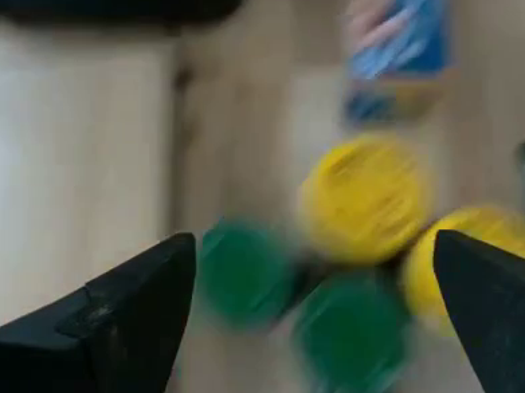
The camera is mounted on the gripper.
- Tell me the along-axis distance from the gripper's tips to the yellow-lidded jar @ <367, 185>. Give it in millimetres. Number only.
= 83
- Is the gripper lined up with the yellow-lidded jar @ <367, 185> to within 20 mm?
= No.
